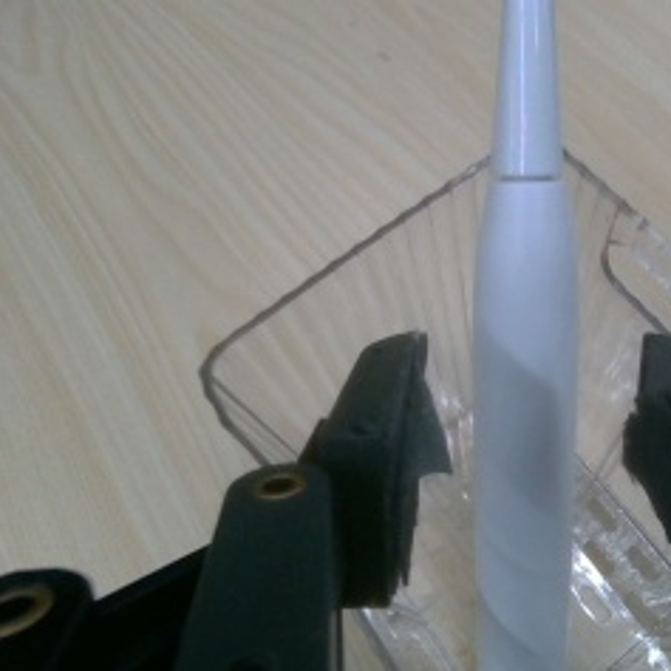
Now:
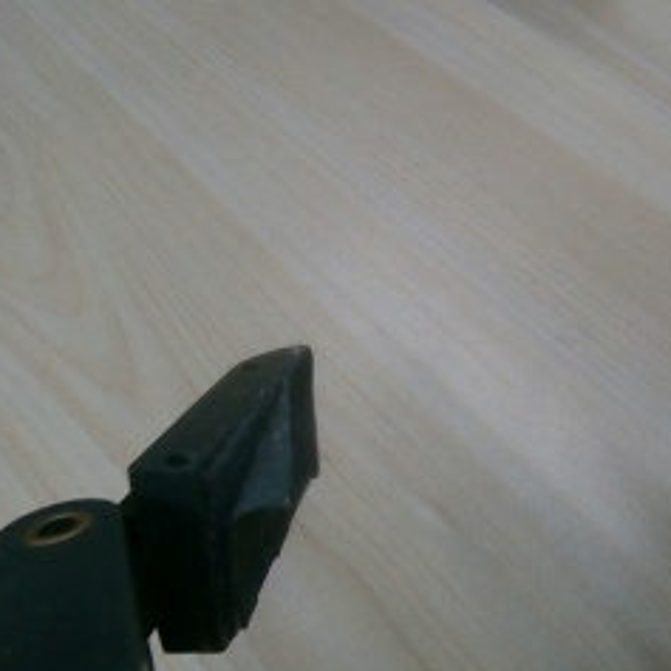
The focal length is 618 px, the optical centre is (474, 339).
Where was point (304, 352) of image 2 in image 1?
on the gripper
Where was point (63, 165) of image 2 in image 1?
out of view
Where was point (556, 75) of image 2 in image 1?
out of view
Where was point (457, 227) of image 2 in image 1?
out of view
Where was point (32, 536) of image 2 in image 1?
on the gripper
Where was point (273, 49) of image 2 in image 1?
out of view
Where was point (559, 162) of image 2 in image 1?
out of view
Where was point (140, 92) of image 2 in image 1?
out of view
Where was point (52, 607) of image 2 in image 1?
on the gripper
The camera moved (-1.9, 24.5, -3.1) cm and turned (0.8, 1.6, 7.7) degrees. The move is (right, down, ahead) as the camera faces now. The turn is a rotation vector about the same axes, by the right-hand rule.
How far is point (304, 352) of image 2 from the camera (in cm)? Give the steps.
Same point in image 1: it moves with the camera, so can't triangulate
Depth ≈ 9.3 cm
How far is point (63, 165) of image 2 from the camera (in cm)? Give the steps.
Same point in image 1: out of view, so can't triangulate
Depth ≈ 18.5 cm
